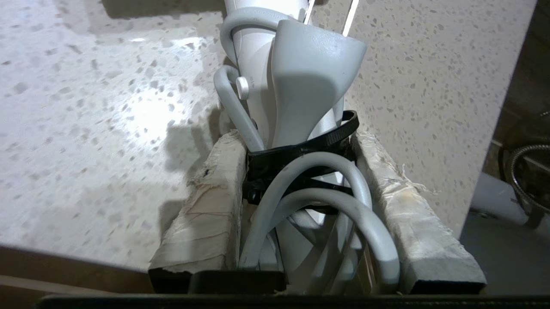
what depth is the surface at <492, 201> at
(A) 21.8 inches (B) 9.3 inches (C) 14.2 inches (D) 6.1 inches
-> (A) 21.8 inches
